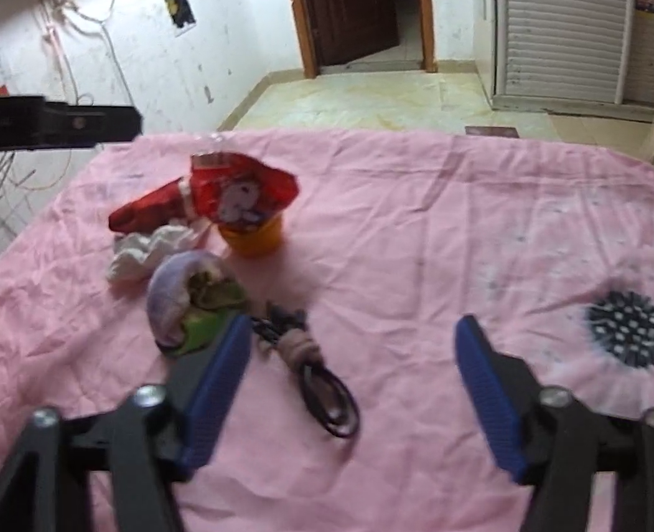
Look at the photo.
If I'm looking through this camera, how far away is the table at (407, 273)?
7.9 inches.
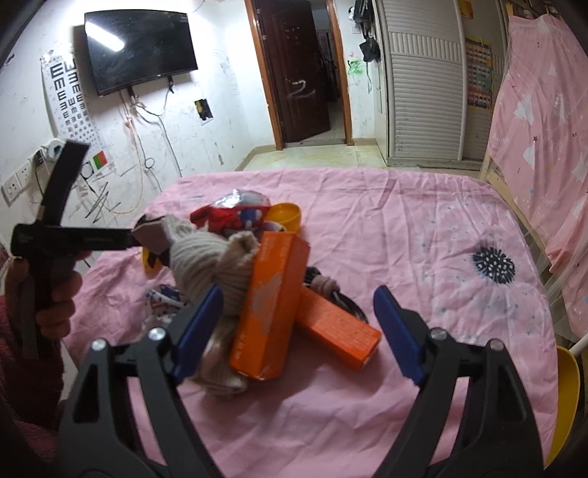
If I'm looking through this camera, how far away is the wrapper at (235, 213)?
6.2 inches.
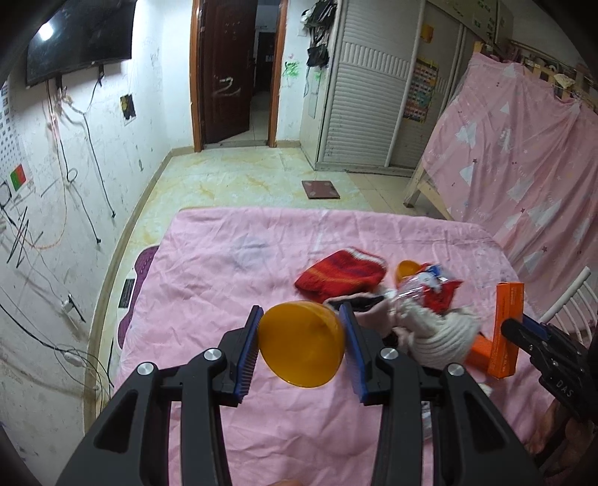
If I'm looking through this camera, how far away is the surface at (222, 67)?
67.3 inches.
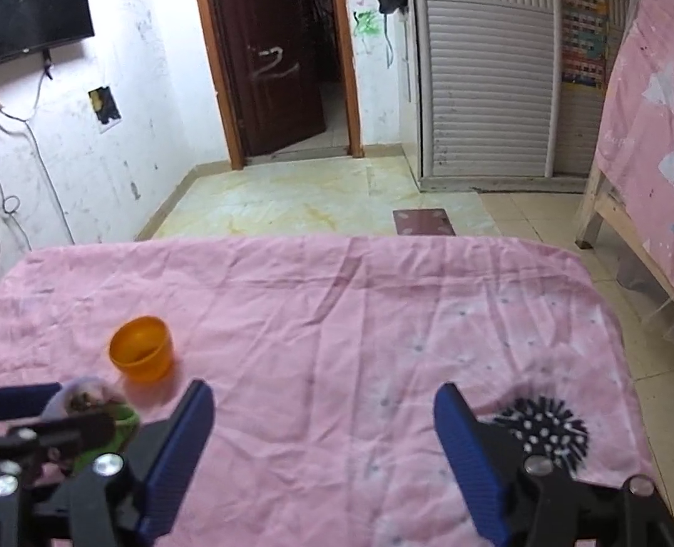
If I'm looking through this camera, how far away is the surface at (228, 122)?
92.9 inches.
